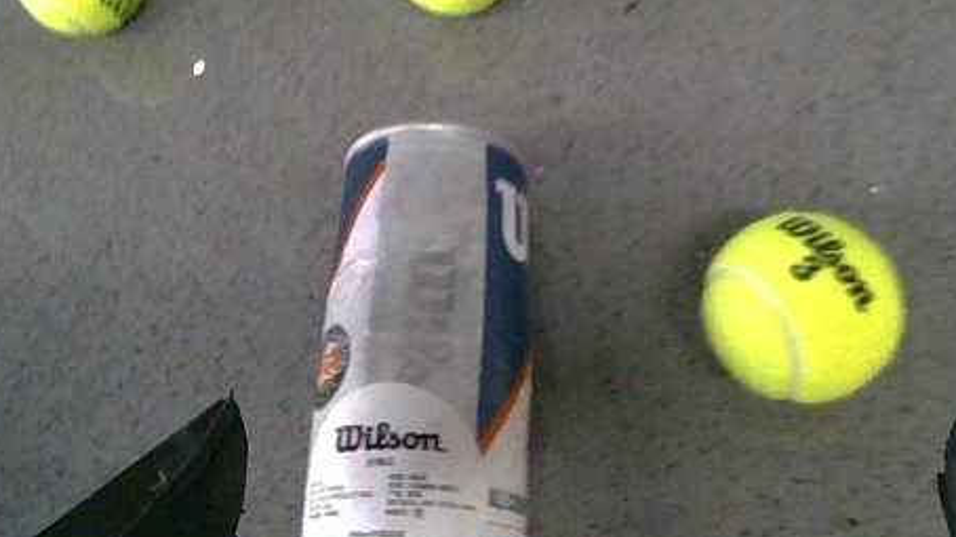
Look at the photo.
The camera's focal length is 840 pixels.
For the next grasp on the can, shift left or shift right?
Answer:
left
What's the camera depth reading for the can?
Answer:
26.0 centimeters
